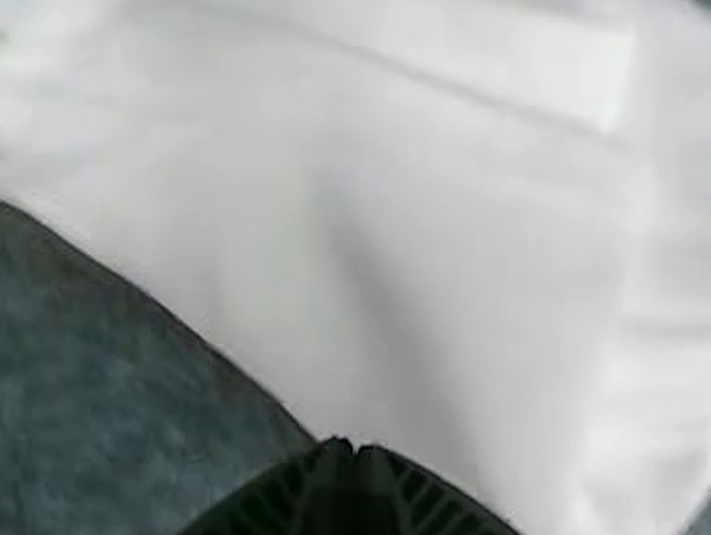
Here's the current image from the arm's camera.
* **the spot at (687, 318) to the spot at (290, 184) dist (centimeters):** 8
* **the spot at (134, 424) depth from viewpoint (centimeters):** 17
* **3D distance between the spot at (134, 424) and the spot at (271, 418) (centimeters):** 3
